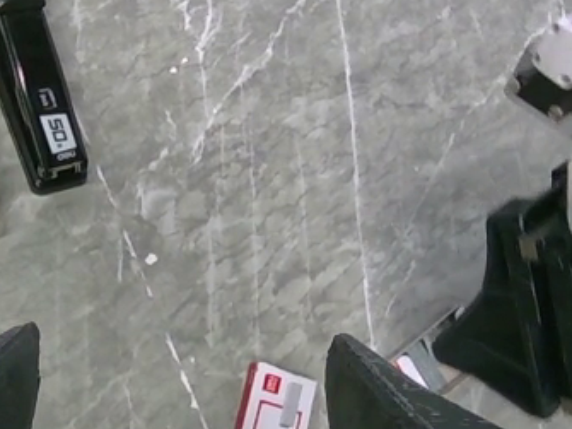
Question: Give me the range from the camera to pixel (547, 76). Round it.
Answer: about 27 cm

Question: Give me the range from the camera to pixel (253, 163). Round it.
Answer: about 42 cm

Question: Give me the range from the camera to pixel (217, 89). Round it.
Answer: about 43 cm

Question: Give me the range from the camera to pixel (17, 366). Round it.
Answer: about 13 cm

